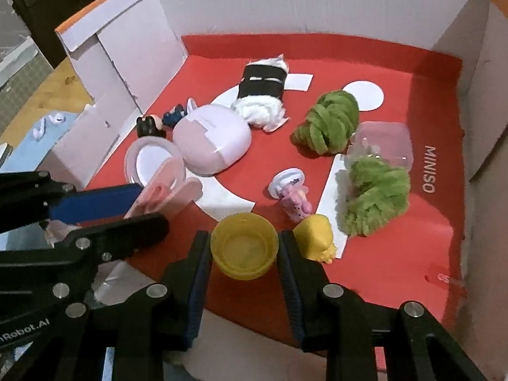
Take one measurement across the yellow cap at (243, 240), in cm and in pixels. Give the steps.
True size ≈ 3.0 cm
Opposite edges: (242, 213), (246, 280)
Apparent size = sqrt((246 - 242)^2 + (280 - 213)^2) = 67 px
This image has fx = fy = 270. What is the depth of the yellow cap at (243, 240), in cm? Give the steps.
Depth = focal length * true size / apparent size = 270 * 3.0 / 67 = 12.1 cm
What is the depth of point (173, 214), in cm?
15.5
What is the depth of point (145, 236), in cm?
12.7
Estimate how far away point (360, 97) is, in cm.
17.9
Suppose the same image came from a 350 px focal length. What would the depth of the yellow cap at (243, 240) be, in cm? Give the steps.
Depth = focal length * true size / apparent size = 350 * 3.0 / 67 = 15.7 cm
